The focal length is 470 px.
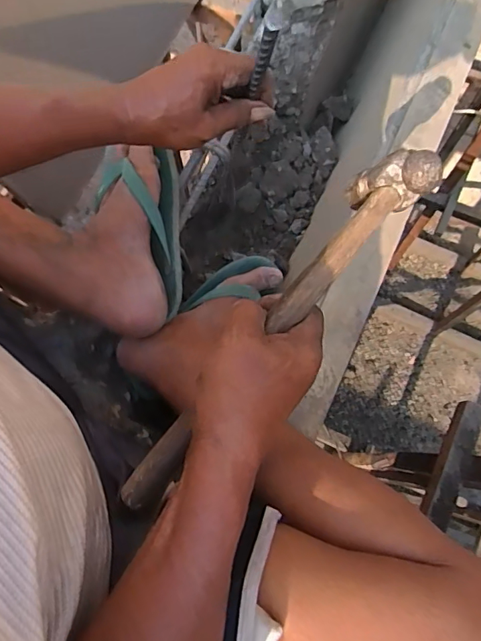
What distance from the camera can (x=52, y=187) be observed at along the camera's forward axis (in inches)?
32.63

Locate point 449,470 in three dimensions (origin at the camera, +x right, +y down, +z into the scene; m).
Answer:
(0.363, 0.261, 0.814)

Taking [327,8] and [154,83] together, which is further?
[327,8]

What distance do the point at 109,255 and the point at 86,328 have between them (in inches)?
4.23

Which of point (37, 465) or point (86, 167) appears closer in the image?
point (37, 465)

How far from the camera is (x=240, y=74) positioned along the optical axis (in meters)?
0.392

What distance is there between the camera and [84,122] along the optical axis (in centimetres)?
37.3

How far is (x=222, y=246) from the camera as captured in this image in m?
0.785

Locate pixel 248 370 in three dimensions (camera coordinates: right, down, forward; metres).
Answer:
(0.005, 0.031, 0.287)

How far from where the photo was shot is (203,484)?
27.0cm

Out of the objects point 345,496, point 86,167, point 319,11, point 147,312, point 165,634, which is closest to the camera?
point 165,634

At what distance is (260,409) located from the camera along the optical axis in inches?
11.12

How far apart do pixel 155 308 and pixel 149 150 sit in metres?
0.187

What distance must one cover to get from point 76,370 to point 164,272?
0.499ft

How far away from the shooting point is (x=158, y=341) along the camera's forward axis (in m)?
0.516

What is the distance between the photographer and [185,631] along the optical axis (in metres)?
0.253

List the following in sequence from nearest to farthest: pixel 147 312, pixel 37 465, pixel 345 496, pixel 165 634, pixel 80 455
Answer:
pixel 165 634 → pixel 37 465 → pixel 80 455 → pixel 345 496 → pixel 147 312

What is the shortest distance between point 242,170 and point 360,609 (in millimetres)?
681

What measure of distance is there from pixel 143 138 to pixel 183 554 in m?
0.323

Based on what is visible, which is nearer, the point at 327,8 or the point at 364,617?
the point at 364,617

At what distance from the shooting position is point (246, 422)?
0.915ft

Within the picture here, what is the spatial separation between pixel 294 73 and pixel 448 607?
670 mm

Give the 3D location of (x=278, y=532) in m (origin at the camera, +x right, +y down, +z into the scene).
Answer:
(0.029, 0.165, 0.364)
